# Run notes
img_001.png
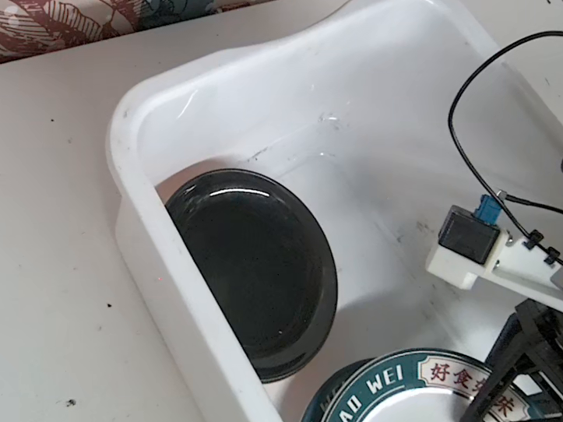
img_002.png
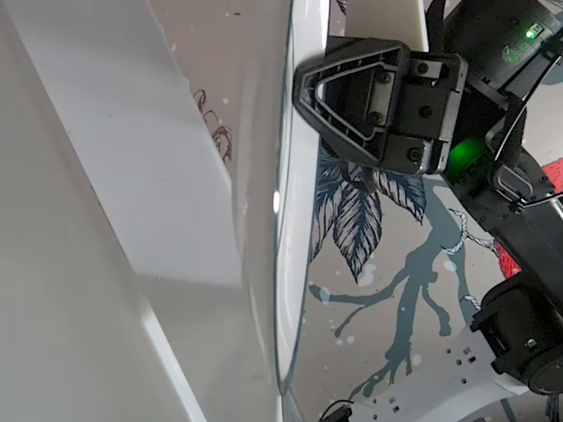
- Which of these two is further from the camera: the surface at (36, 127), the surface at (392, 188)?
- The surface at (392, 188)
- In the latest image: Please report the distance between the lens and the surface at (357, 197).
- 99.1 centimetres
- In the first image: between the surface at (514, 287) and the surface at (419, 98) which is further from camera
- The surface at (419, 98)
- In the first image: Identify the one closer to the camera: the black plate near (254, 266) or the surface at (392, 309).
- The black plate near (254, 266)
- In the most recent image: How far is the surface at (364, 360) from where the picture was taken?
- 104.6 centimetres
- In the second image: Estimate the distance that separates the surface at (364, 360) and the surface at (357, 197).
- 28.2 centimetres
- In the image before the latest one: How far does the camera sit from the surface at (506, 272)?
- 40.2 centimetres
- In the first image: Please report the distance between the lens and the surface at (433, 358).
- 44.4 centimetres
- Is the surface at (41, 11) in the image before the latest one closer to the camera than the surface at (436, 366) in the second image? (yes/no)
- Yes
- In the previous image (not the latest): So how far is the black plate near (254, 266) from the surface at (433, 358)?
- 14.7 centimetres
